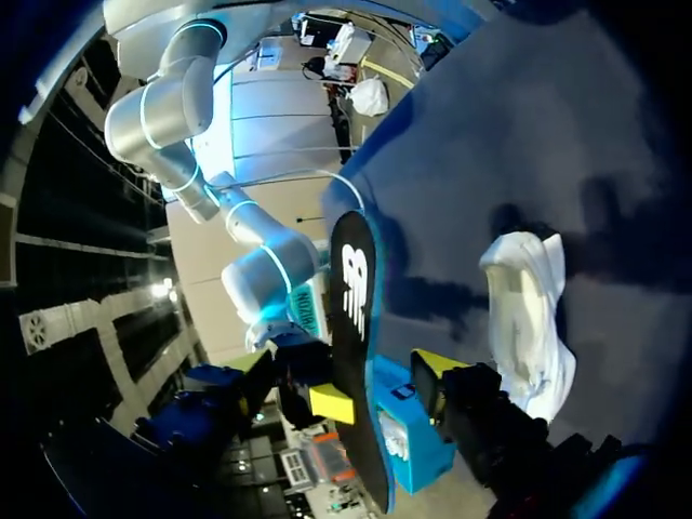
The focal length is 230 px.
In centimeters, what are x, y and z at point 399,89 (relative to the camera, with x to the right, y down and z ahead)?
(41.1, -130.2, 129.0)

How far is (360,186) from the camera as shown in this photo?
0.642m

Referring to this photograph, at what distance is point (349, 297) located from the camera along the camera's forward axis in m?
0.146

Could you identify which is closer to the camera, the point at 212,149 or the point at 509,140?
the point at 509,140

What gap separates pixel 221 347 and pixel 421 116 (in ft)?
8.173

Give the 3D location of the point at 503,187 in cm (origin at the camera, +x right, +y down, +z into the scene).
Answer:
(22.5, -10.9, 25.3)

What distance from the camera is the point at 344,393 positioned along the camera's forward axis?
15.1 centimetres

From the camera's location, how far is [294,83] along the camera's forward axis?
6.639ft

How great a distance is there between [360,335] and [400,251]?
1.376ft

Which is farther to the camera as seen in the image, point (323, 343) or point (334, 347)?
point (323, 343)

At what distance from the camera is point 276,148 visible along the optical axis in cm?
201.5

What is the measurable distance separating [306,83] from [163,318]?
21.408 feet

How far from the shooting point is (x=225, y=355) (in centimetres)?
206.9

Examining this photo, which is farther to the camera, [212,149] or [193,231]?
[193,231]

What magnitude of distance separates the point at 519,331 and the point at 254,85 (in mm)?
2934

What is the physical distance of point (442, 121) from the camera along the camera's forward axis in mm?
315

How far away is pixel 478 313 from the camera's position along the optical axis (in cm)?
33.7

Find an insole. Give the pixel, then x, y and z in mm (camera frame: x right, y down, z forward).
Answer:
(353, 323), at (6, 37, 141)
